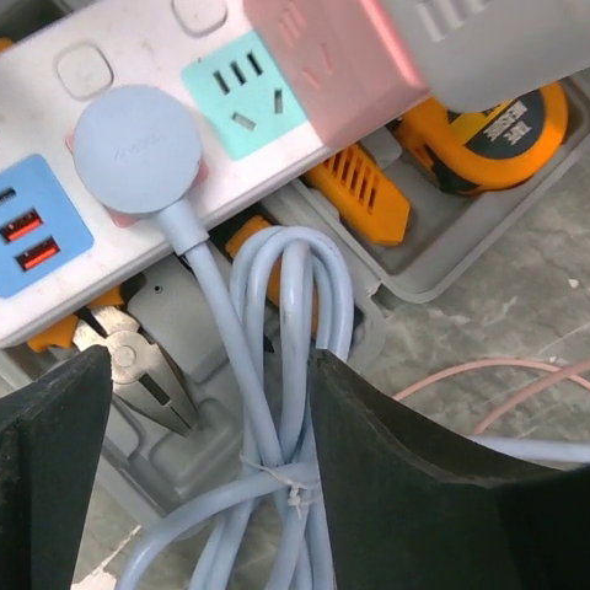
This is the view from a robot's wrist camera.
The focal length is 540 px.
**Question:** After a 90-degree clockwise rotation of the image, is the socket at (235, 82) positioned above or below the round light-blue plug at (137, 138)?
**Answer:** below

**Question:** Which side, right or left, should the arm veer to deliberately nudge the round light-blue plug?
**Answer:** left

